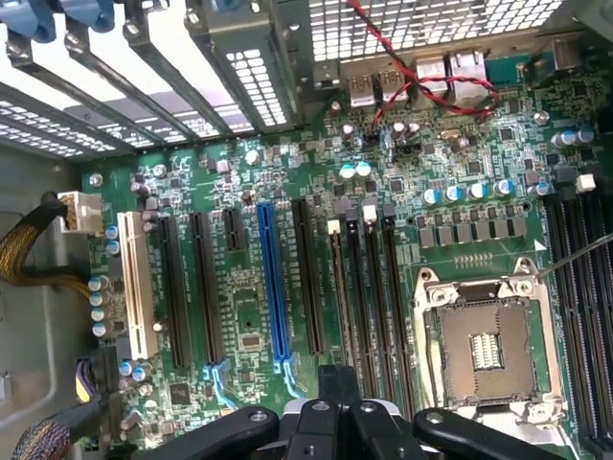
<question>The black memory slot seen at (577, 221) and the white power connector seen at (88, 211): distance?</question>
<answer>about 27.9 cm</answer>
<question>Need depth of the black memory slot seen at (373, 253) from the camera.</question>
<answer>about 21.8 cm</answer>
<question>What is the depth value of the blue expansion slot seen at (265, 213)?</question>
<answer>about 22.1 cm</answer>
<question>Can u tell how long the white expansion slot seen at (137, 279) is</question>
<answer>about 8.5 cm</answer>
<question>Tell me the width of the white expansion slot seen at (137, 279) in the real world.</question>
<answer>about 1.4 cm</answer>
